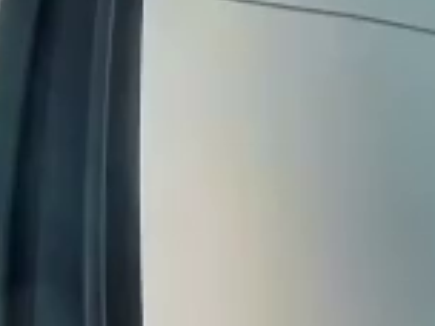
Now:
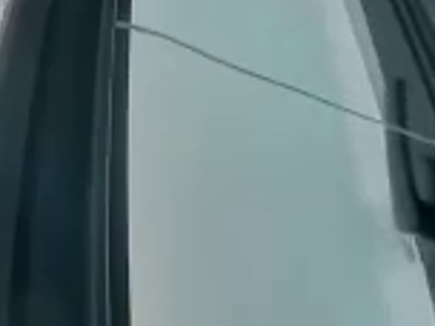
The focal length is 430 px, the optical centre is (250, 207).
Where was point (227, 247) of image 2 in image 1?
out of view
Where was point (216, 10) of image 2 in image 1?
out of view
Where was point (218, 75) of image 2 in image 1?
out of view
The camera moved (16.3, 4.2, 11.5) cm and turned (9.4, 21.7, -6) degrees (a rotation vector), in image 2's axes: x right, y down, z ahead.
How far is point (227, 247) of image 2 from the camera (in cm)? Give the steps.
Match in image 1: out of view, so can't triangulate
Depth ≈ 23.7 cm
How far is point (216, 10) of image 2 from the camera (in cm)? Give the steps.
Match in image 1: out of view, so can't triangulate
Depth ≈ 32.0 cm
